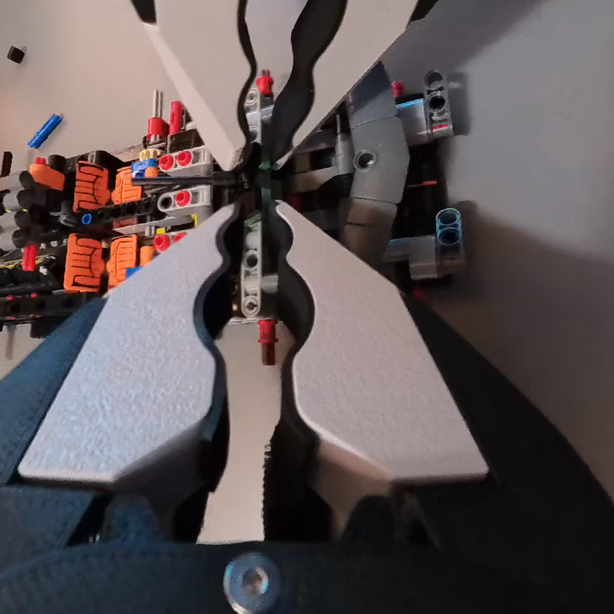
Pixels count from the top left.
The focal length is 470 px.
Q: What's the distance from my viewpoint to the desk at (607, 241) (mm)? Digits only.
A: 153
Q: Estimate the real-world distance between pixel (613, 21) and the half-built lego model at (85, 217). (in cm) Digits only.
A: 20.2
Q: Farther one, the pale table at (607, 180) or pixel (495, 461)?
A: pale table at (607, 180)
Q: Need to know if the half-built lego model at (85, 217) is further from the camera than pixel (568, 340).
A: Yes.
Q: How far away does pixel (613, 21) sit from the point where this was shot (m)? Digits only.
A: 0.157
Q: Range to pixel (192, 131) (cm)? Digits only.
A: 17.6
